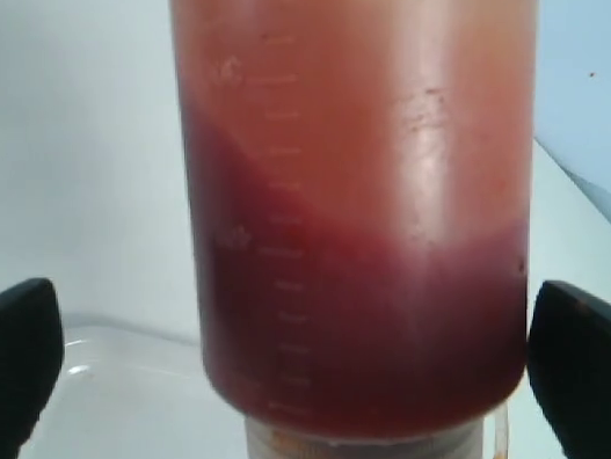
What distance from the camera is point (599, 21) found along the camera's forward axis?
40.5 centimetres

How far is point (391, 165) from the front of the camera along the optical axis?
7.9cm

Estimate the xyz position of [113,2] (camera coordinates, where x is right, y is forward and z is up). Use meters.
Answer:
(-0.131, 0.377, 0.154)

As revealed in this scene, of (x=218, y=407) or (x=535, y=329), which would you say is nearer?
(x=535, y=329)

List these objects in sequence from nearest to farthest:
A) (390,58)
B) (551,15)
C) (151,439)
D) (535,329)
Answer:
(390,58), (535,329), (151,439), (551,15)

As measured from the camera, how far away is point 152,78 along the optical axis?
35.2cm

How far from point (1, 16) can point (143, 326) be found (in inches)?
8.55

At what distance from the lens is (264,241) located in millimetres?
84

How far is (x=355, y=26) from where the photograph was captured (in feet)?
0.24

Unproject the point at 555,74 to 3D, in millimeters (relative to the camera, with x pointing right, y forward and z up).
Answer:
(193, 446, 120)

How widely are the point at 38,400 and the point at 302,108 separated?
0.200 feet

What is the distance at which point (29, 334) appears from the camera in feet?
0.30

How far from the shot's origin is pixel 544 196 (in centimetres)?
43.9

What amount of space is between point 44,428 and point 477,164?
7.7cm

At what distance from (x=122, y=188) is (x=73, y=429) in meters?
0.21

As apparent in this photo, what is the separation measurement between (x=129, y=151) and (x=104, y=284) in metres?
0.08

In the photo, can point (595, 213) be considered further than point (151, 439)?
Yes

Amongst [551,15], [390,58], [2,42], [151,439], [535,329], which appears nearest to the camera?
[390,58]

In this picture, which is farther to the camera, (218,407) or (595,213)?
(595,213)

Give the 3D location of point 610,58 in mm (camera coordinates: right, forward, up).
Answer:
(215, 408, 121)

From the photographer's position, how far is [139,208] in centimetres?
29.6

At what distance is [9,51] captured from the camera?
32.2 cm

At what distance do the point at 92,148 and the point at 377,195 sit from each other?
0.26 meters
